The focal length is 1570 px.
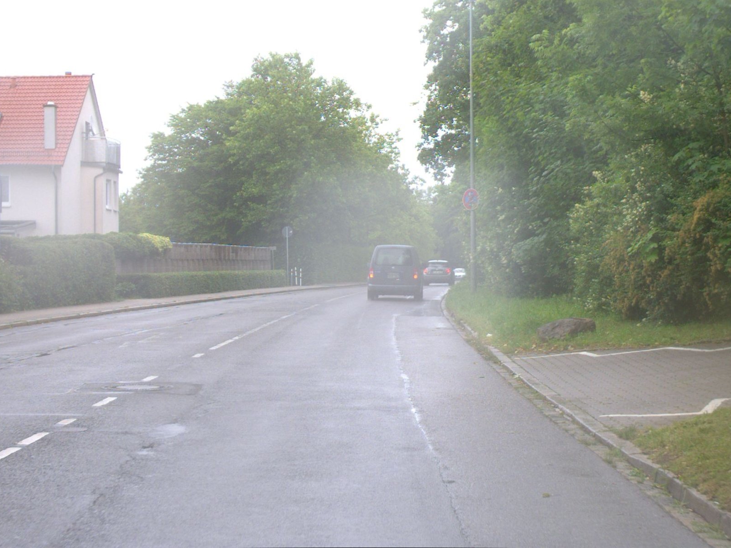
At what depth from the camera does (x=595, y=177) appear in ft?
104

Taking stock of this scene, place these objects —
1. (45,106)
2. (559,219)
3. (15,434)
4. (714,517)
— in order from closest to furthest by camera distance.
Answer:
(714,517) < (15,434) < (559,219) < (45,106)

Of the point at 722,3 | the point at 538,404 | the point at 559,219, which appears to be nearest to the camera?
the point at 538,404

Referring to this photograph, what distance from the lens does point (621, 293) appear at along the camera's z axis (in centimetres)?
2591

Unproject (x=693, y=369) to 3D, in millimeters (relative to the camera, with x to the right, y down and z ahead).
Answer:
(3862, 1121, 18455)

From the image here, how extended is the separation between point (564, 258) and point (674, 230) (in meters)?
8.73

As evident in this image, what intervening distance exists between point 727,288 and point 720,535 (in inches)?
544

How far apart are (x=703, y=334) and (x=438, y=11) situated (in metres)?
51.7

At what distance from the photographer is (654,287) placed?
78.8 ft

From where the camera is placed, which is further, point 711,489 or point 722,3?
point 722,3

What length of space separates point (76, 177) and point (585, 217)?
1570 inches

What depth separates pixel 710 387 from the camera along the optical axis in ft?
54.5

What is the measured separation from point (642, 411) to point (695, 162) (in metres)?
9.00

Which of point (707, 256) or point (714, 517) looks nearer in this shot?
point (714, 517)

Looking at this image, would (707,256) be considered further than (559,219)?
No

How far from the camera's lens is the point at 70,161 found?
67.2 meters

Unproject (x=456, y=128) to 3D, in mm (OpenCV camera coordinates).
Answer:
(4003, -6344, 68683)

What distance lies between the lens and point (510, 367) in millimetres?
20843

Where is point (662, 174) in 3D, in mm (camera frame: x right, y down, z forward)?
(4617, -1536, 24293)

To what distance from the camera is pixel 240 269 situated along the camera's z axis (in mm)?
72994

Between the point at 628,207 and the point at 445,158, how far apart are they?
42704 mm

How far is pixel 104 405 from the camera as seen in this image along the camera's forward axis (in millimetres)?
15112

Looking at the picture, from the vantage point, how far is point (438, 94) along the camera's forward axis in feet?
247
